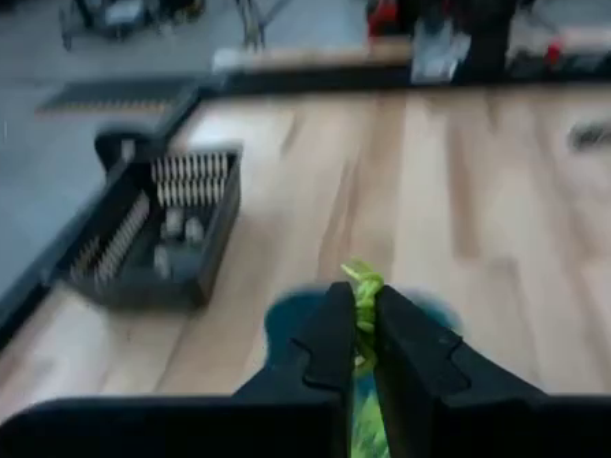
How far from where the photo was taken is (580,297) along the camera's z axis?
28.1 cm

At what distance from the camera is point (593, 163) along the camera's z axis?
0.381m

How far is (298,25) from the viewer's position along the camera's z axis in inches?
131.93

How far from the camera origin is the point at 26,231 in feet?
6.277

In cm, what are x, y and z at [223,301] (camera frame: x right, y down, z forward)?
(-6.0, 5.3, 32.9)

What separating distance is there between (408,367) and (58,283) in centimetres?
29.0

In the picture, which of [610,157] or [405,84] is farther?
[405,84]

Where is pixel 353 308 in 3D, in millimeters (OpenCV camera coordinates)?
(10, 16, 89)

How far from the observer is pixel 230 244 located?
14.81 inches

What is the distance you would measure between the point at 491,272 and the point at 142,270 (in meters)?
0.270

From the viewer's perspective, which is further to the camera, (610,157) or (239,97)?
(239,97)

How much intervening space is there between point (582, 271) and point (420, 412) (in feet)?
0.949

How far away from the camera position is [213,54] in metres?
3.255

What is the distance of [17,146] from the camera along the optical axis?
2.560m

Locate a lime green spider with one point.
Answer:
[360,289]

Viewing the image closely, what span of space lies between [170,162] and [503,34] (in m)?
0.391

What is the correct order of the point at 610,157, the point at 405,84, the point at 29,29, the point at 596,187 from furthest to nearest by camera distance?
1. the point at 29,29
2. the point at 405,84
3. the point at 610,157
4. the point at 596,187

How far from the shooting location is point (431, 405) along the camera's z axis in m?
0.060
